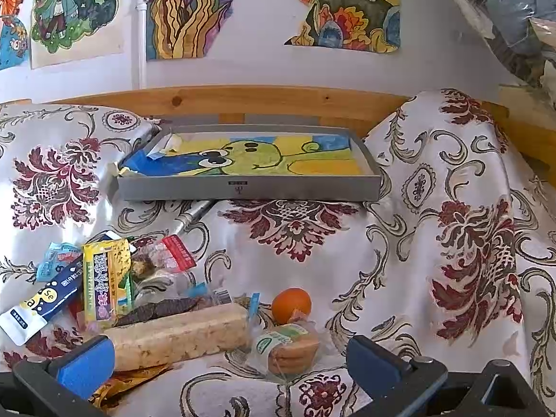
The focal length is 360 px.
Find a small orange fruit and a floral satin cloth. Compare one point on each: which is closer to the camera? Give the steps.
Small orange fruit: at (291, 301), depth ≈ 31.9 cm
Floral satin cloth: at (469, 264), depth ≈ 28.6 cm
Comparison: 28.6 < 31.9
Answer: floral satin cloth
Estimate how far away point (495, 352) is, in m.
0.183
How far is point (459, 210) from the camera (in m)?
0.320
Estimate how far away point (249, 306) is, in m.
0.342
